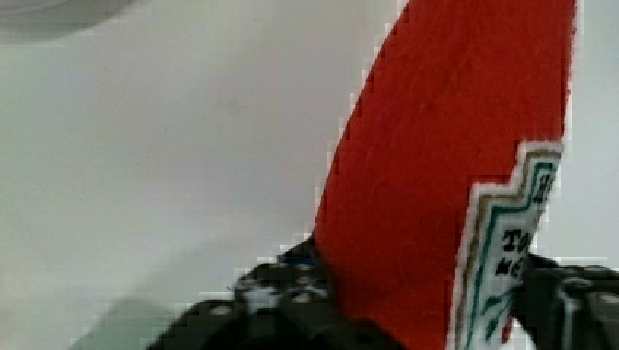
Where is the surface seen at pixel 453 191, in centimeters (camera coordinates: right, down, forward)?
(3.9, 0.6, 12.9)

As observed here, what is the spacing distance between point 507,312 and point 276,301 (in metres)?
0.081

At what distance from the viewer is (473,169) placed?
126 millimetres

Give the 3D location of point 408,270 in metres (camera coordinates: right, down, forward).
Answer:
(0.029, 0.031, 0.141)

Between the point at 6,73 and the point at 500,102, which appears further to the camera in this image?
the point at 6,73

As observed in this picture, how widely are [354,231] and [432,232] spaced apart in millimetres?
24

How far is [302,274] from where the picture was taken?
13.5 cm

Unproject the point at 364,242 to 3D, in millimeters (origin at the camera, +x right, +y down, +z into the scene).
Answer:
(15, 23, 142)

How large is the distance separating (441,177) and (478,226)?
19 millimetres

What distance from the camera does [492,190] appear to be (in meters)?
0.128

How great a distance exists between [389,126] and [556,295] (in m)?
0.064

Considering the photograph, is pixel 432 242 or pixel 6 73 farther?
pixel 6 73

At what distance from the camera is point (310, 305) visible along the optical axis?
0.345 feet

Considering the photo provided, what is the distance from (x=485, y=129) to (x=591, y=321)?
0.053 m

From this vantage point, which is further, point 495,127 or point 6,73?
point 6,73

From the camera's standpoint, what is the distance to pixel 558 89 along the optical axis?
0.120m

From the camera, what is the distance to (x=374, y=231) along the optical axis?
0.139 m

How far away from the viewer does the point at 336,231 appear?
0.145 m

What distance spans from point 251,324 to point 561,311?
8.0cm

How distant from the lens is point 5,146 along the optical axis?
0.660 feet

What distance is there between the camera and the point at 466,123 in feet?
0.403
